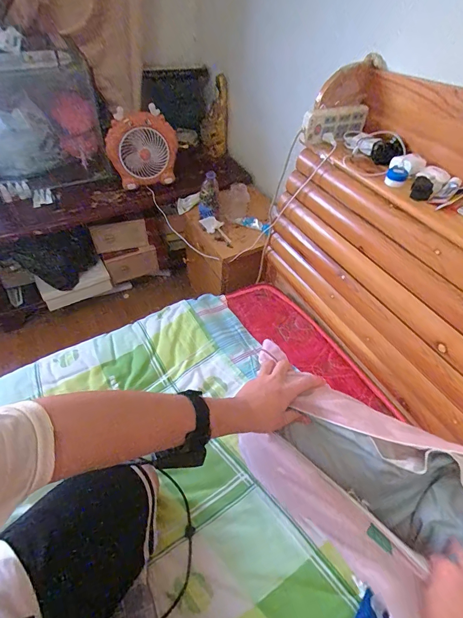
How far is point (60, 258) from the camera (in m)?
1.312
